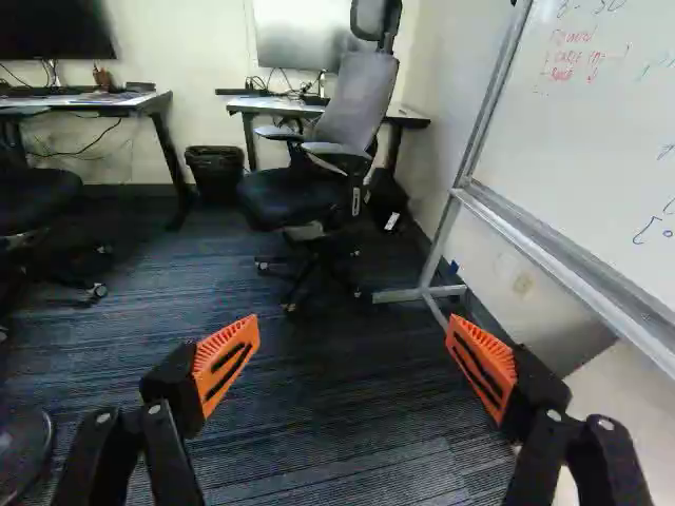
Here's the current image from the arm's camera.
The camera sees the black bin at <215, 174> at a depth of 188.8 centimetres.
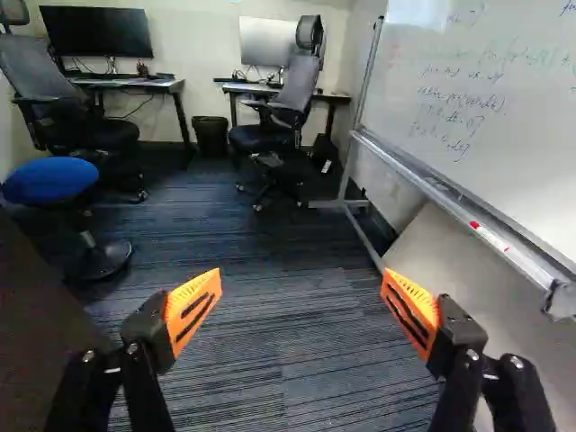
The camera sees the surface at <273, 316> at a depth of 109.8 centimetres.
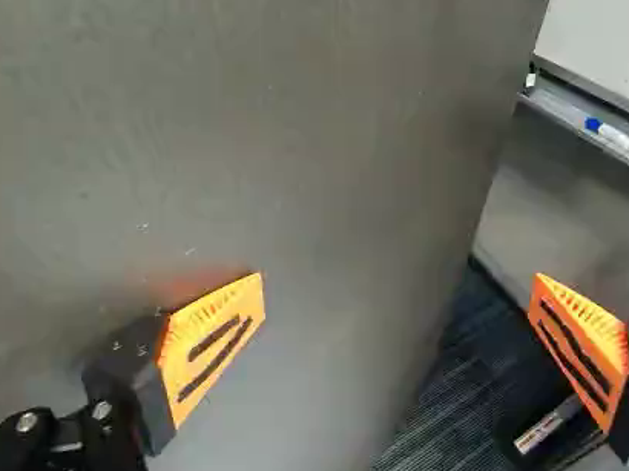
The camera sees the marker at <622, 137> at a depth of 52.3 centimetres.
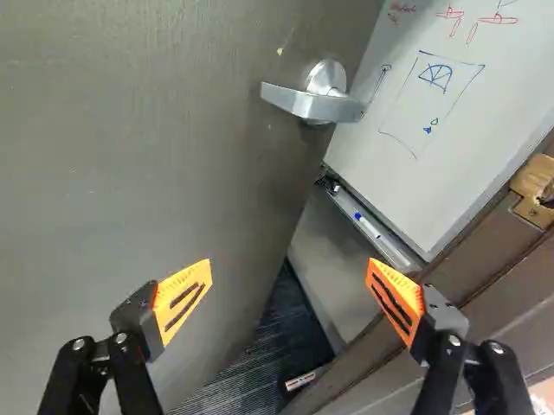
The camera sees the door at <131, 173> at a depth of 20.5 centimetres.
